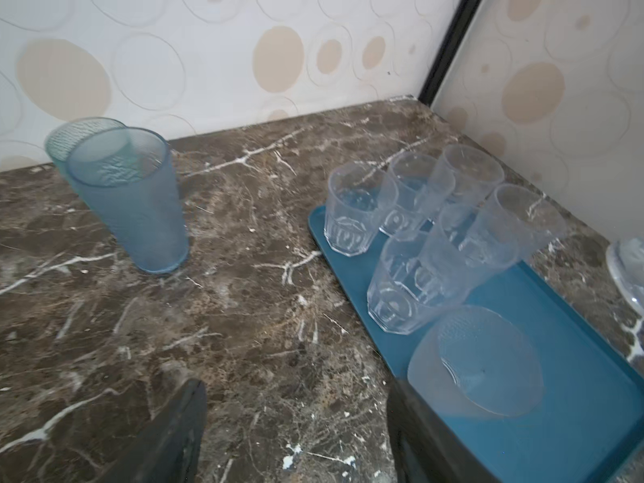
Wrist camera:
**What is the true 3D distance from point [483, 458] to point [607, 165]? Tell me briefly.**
Approximately 547 mm.

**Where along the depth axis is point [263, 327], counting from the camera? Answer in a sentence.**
The depth is 305 mm.

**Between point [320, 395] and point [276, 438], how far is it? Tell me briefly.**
About 55 mm.

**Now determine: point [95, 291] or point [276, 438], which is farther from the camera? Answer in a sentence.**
My answer is point [95, 291].

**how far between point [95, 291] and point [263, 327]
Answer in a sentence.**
It's about 198 mm.

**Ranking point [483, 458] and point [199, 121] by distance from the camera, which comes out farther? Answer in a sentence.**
I'd go with point [199, 121].

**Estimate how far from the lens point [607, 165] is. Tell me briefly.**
Close to 541 mm.

